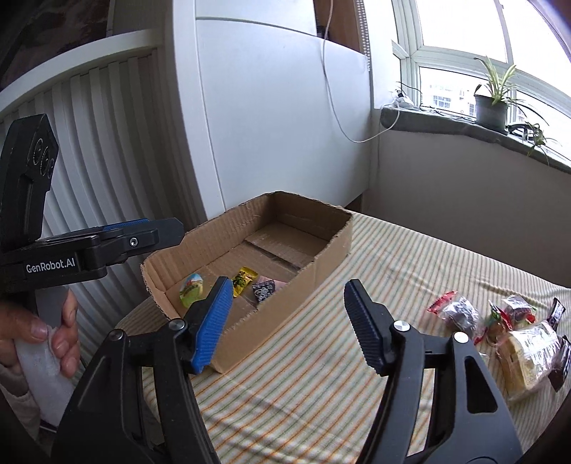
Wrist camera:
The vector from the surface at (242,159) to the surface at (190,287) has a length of 22.8 centimeters.
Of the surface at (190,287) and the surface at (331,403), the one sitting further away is the surface at (190,287).
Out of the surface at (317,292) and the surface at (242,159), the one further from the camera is the surface at (242,159).
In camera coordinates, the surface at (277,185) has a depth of 45.0 centimeters.
